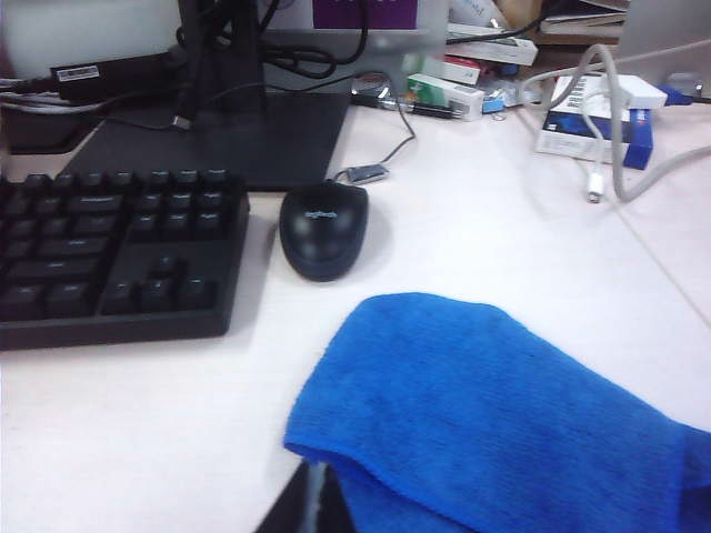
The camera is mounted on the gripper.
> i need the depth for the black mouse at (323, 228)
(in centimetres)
31.9 cm, roughly.
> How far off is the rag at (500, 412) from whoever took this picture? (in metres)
Its depth is about 0.220 m.
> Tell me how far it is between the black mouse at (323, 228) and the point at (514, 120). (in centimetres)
It's about 31.6 cm.
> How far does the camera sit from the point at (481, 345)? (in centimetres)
The point at (481, 345) sits about 24.5 cm away.
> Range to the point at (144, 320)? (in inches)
Estimated at 10.4 in.
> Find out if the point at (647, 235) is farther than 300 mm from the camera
Yep.
